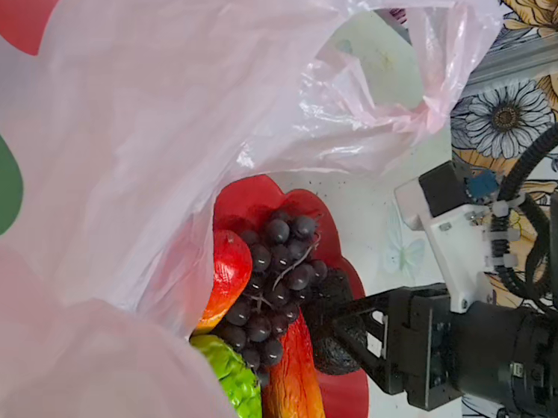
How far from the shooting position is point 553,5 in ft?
2.412

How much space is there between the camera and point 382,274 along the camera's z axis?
24.00 inches

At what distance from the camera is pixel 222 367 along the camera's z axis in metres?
0.306

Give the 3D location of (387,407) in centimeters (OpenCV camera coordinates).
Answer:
(11.6, 20.6, 58.2)

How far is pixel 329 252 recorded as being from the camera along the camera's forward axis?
438 mm

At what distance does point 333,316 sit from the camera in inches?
15.95

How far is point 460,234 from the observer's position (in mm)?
353

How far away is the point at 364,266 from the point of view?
1.897ft

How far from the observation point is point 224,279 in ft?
1.055

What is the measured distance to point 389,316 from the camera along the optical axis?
0.350 metres

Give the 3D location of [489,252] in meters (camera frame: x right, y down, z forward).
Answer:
(0.136, 0.027, 0.353)

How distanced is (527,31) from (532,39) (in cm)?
2.3

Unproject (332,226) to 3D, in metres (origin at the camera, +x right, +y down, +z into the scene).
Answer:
(0.042, 0.013, 0.439)
